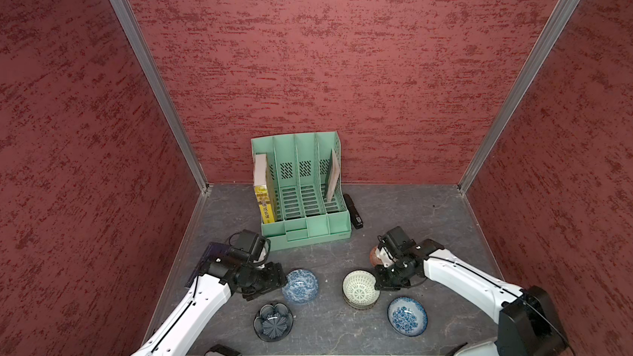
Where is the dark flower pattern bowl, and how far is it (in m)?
(272, 323), 0.838 m
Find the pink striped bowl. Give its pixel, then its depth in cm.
(369, 306), 82.0 cm
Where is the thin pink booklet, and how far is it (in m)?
(335, 167), 1.040 m
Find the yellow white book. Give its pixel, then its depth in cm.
(260, 161), 93.3 cm
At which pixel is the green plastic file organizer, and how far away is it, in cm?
(305, 181), 122.4 cm
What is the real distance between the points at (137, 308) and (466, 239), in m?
1.166
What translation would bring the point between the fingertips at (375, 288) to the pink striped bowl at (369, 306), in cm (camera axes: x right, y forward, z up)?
-2.5, -3.0, -4.8
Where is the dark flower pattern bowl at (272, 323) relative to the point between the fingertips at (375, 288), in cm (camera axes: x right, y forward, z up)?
-31.9, -1.1, -10.7
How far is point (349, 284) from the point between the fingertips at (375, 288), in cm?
8.2
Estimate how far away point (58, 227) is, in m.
0.581
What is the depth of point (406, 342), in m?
0.824
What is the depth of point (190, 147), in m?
1.095
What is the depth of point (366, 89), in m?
0.921
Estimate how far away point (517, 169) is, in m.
0.943
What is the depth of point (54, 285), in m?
0.572
